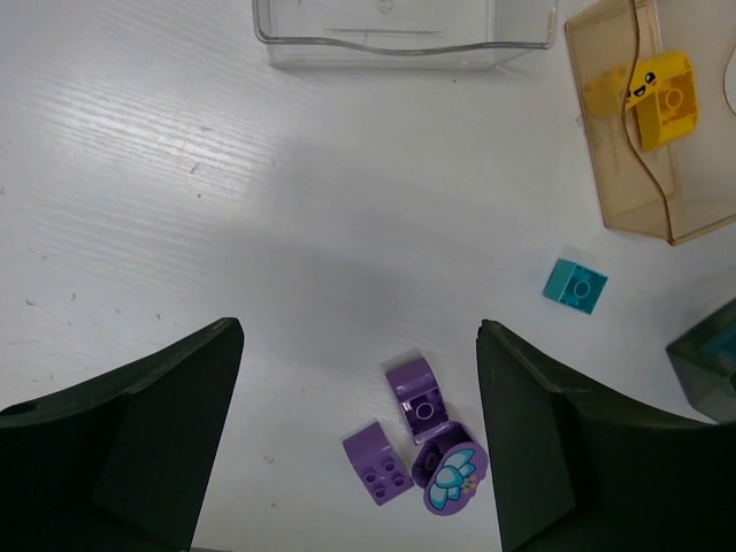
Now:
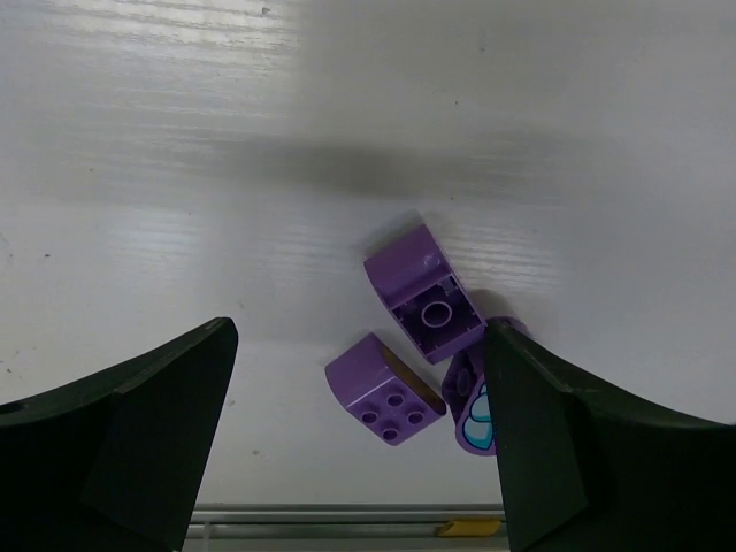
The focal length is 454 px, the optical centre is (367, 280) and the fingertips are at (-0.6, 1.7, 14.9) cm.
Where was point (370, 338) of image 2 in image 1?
[377, 425]
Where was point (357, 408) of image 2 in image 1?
[363, 470]
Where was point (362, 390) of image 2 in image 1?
[370, 457]
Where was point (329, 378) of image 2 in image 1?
[346, 448]
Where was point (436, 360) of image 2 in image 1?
[418, 442]
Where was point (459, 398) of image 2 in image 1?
[427, 472]
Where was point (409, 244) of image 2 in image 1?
[415, 366]
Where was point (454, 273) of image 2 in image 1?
[439, 387]
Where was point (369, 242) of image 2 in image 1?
[390, 362]
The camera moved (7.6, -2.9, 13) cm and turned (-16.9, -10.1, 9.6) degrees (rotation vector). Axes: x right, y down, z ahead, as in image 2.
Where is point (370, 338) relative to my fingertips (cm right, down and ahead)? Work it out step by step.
Same point in image 1: (377, 425)
Lens distortion: small
Without the rotation = (377, 425) rotated by (16.9, 10.1, -9.6) degrees = (469, 278)
Shift in x = 469 − 370 = 99 px
Pixels from centre = 469 − 367 = 102 px
Depth = (focal length × move right − pixels from centre × move ahead) / shift = (454 × 7.6 − 102 × 13) / 99 = (3450.4 − 1326) / 99 = 2124.4 / 99 = 21.5 cm
Right of the camera = (x − centre x) × depth / focal length = (370 − 367) × 21.5 / 454 = 0.1 cm
Down from the camera = (y − centre y) × depth / focal length = (338 − 280) × 21.5 / 454 = 2.7 cm
Offset = (right, down, depth) − fingertips = (0.1, 2.7, 21.5) − (-0.6, 1.7, 14.9) = (0.7, 1.0, 6.6) cm
Between the fingers? no
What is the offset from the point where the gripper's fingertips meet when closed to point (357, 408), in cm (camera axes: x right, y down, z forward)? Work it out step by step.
Same point in image 1: (363, 470)
Lens distortion: small
Without the rotation = (363, 470) rotated by (16.9, 10.1, -9.6) degrees = (461, 320)
Shift in x = 461 − 357 = 104 px
Pixels from centre = 461 − 367 = 94 px
Depth = (focal length × move right − pixels from centre × move ahead) / shift = (454 × 7.6 − 94 × 13) / 104 = (3450.4 − 1222) / 104 = 2228.4 / 104 = 21.4 cm
Right of the camera = (x − centre x) × depth / focal length = (357 − 367) × 21.4 / 454 = -0.5 cm
Down from the camera = (y − centre y) × depth / focal length = (408 − 280) × 21.4 / 454 = 6.0 cm
Offset = (right, down, depth) − fingertips = (-0.5, 6.0, 21.4) − (-0.6, 1.7, 14.9) = (0.1, 4.3, 6.5) cm
Between the fingers? no
